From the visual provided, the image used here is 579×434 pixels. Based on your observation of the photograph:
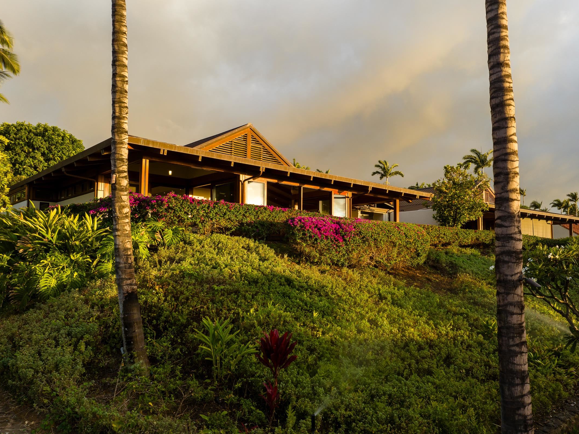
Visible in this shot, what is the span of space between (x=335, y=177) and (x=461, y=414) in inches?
543

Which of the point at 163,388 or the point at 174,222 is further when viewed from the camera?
the point at 174,222

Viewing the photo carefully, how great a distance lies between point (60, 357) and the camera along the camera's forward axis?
4.87 metres

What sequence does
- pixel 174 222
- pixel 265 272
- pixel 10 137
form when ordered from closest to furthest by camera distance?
pixel 265 272
pixel 174 222
pixel 10 137

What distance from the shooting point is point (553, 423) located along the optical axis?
16.5ft

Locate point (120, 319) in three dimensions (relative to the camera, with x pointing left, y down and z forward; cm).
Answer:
(242, 148, 522)

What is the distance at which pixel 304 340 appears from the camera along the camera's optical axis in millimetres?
5930

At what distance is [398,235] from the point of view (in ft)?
40.8

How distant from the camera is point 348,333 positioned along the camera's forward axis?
21.1 ft

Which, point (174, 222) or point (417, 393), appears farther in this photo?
point (174, 222)

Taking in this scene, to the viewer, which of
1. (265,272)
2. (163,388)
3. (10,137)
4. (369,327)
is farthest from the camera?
(10,137)

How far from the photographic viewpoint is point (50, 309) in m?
6.46

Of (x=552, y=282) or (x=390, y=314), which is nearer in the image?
(x=552, y=282)

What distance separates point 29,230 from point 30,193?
12.9m

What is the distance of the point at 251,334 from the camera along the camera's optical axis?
5768 millimetres

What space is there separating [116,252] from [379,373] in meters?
4.24

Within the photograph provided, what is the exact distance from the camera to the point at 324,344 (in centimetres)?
596

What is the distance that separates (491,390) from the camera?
5.42m

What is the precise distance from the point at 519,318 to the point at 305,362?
291cm

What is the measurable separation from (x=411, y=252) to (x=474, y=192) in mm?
13675

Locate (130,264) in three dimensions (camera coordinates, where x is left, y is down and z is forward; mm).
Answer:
(2257, 678, 5171)

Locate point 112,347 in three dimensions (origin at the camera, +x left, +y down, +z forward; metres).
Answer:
(2.74, 2.02, 5.62)

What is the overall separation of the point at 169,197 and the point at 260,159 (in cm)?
979
